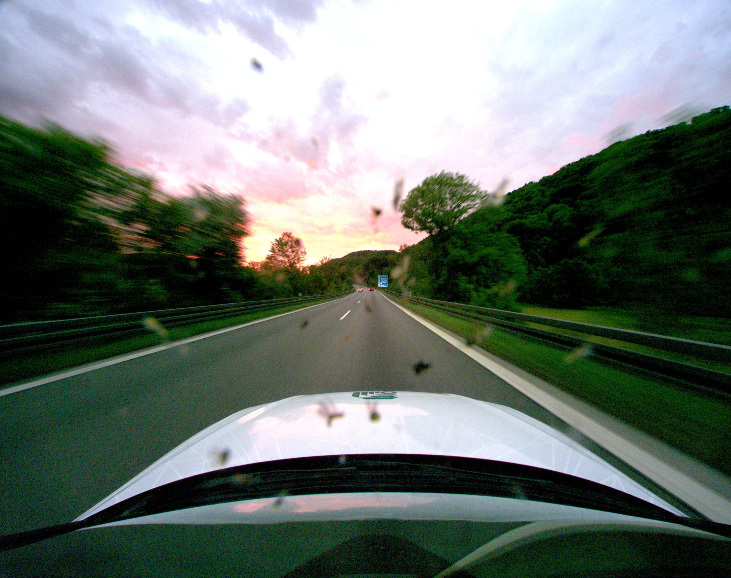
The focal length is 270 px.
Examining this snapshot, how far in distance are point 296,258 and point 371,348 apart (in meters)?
42.6

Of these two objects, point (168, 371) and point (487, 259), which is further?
point (487, 259)

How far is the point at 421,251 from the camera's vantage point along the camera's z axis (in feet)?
148

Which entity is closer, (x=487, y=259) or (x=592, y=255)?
(x=592, y=255)

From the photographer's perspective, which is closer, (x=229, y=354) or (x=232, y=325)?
(x=229, y=354)

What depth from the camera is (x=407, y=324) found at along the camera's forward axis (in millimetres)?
11639

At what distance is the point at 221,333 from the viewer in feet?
31.6

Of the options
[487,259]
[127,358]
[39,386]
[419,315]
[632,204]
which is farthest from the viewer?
[487,259]

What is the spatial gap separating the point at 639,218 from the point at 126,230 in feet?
77.5

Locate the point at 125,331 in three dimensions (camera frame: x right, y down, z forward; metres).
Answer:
(-6.43, 1.15, 7.17)

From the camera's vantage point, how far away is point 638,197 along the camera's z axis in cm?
964

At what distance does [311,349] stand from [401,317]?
7983 mm

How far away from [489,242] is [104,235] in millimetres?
35797

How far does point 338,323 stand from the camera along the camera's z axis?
1219 centimetres

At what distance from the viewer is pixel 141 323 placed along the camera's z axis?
769 centimetres

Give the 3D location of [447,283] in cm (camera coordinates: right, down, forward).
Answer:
(888, -44, 3162)

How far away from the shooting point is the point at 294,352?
6632 mm

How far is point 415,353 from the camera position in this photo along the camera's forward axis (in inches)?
252

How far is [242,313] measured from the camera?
14.0 metres

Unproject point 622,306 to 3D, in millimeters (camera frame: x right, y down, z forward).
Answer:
(9569, 722, 10397)

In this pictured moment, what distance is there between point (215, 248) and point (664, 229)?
2189cm

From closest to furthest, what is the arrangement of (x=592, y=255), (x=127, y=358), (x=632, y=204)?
(x=127, y=358), (x=632, y=204), (x=592, y=255)

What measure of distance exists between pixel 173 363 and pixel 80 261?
821 cm
